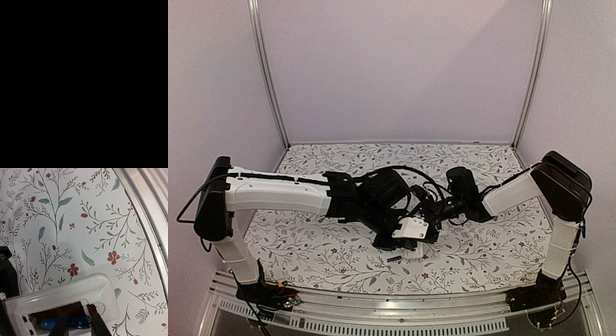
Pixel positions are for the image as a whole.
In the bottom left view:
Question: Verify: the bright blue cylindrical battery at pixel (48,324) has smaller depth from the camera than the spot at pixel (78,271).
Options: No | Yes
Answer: Yes

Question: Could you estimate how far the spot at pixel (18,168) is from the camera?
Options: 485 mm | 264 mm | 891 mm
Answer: 264 mm

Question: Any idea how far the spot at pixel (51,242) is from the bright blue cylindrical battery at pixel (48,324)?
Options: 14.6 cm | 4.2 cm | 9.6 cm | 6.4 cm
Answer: 14.6 cm

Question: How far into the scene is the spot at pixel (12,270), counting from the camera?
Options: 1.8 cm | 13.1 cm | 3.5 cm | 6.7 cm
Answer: 13.1 cm

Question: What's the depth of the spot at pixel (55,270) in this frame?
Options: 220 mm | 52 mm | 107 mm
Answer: 220 mm

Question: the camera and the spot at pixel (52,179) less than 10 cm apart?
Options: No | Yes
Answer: No

